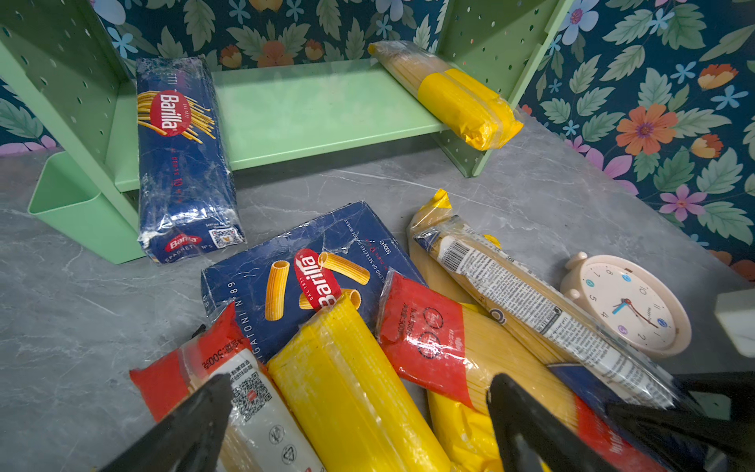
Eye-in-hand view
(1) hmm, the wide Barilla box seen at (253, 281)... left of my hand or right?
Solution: left
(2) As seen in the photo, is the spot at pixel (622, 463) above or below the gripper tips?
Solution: below
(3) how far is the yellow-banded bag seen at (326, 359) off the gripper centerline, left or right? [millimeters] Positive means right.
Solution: -27
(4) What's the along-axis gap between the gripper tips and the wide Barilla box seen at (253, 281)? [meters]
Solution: 0.165
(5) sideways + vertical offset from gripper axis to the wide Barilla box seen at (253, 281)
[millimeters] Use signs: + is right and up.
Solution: -109, -72
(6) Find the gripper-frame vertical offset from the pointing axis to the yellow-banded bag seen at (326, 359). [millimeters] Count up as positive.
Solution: -92
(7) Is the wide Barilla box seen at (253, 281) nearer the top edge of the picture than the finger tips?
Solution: yes
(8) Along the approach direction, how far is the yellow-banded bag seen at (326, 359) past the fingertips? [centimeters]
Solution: 9.1
